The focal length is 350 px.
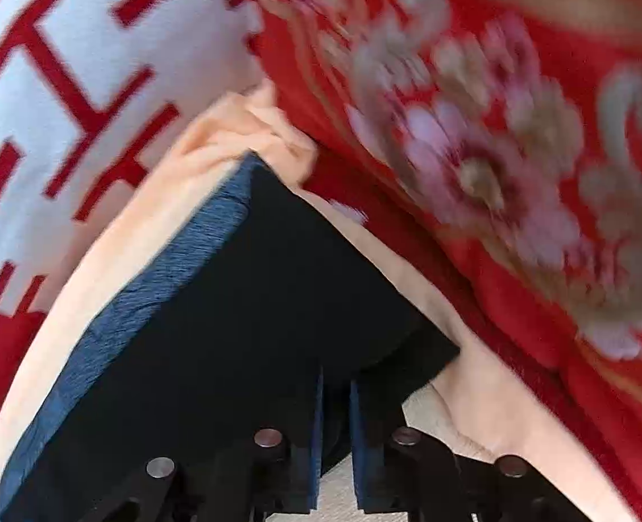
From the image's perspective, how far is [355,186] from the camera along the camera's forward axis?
0.628 ft

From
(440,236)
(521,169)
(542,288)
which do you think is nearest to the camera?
(521,169)

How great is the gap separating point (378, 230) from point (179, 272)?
4.38 inches

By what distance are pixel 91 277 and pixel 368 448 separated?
278mm

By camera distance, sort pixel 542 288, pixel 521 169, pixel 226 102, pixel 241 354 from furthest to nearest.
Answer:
pixel 226 102 → pixel 241 354 → pixel 542 288 → pixel 521 169

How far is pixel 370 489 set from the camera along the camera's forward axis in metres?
0.06

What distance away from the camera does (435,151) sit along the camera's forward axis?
92 mm

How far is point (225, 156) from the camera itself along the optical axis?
0.24 meters

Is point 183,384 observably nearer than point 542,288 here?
No

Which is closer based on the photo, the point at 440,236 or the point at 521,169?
the point at 521,169

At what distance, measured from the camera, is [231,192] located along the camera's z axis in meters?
0.18

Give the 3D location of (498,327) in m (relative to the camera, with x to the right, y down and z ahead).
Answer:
(0.071, 0.026, 0.125)

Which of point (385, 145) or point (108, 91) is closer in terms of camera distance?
point (385, 145)

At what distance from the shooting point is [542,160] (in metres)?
0.06

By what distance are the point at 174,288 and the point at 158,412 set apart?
0.231 ft

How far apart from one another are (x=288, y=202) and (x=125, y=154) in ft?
0.52

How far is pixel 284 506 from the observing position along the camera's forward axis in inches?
2.40

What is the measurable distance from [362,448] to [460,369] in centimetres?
7.4

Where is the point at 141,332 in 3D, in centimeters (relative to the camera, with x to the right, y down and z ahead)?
(-10.6, 4.0, 18.2)

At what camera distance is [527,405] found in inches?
4.36

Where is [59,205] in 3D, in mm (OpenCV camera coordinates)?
(-204, -46, 214)

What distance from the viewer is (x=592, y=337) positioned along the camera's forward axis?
78mm

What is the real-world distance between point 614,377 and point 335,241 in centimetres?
12.3
